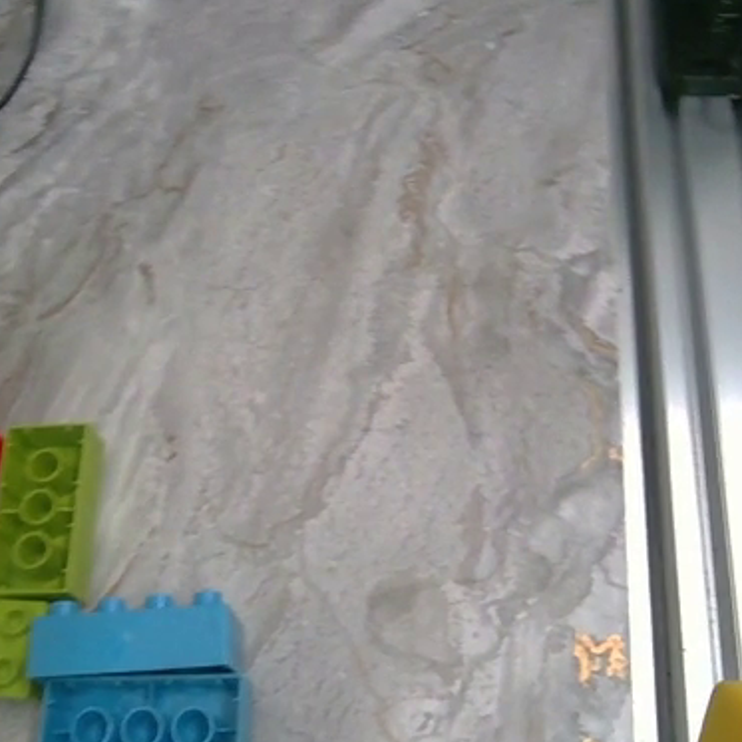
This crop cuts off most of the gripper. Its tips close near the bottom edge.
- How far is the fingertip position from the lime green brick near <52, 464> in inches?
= 8.6
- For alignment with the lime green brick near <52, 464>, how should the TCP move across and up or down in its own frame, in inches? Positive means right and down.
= (-3.7, 2.5)
